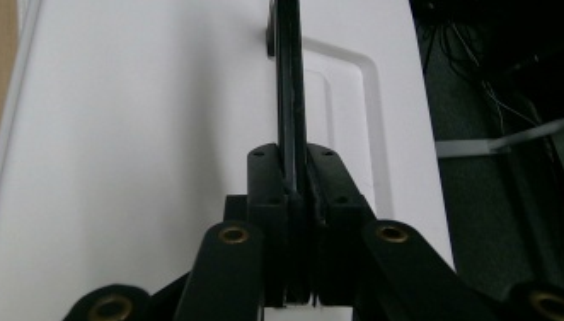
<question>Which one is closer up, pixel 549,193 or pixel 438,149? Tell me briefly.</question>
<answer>Pixel 438,149 is closer.</answer>
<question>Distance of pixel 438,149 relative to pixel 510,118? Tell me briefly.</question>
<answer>My estimate is 0.51 m.</answer>
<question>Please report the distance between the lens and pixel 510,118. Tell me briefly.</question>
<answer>Pixel 510,118 sits about 1.66 m away.</answer>
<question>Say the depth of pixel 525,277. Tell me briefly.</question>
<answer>Somewhere near 1.49 m.</answer>
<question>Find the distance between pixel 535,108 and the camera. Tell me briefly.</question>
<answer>Approximately 1.71 m.</answer>
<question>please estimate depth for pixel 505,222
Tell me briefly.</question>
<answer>Looks like 1.51 m.</answer>
